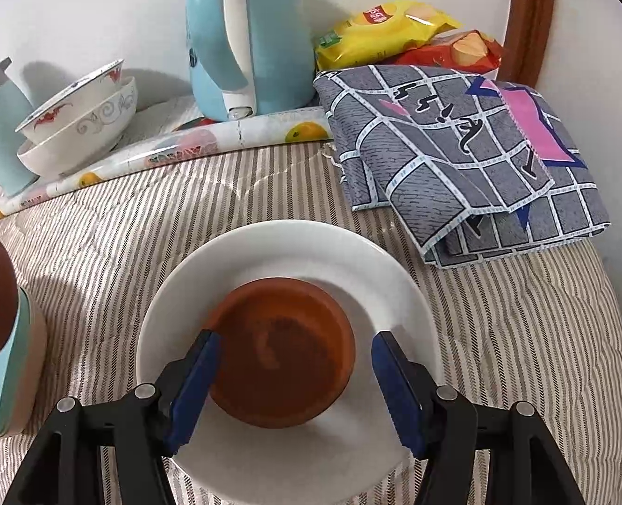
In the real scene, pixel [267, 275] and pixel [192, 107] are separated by 32 centimeters, point to point.
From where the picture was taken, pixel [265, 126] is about 24 centimeters away.
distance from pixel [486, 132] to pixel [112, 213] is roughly 35 centimeters
